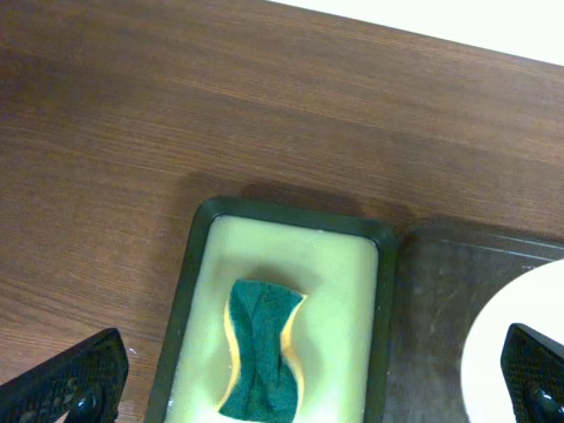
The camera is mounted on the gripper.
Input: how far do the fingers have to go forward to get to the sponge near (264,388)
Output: 15.1 cm
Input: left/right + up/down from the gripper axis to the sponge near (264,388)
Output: left by 4.3 cm; down by 20.1 cm
